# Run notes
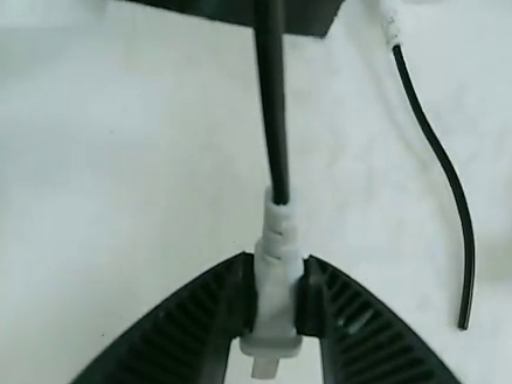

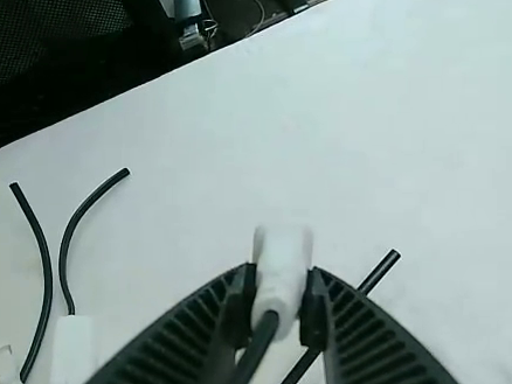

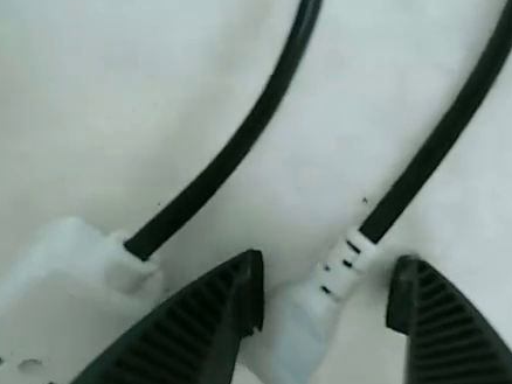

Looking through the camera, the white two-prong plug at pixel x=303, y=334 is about 4.6in away.
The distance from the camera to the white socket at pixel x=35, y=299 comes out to 4.0in.
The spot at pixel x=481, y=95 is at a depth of 3.8in.
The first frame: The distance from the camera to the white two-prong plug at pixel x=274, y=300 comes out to 5.1in.
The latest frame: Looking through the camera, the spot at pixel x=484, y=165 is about 4.1in away.
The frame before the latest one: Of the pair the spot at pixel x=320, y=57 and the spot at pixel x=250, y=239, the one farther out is the spot at pixel x=320, y=57.
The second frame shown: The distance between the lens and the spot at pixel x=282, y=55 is 16.4in.
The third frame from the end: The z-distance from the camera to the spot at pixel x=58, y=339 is 8.2in.
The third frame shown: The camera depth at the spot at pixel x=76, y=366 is 4.3in.
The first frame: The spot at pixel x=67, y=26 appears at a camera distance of 10.7in.
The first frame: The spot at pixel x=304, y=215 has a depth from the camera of 8.8in.
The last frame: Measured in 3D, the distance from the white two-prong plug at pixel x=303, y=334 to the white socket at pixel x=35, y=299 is 2.2in.
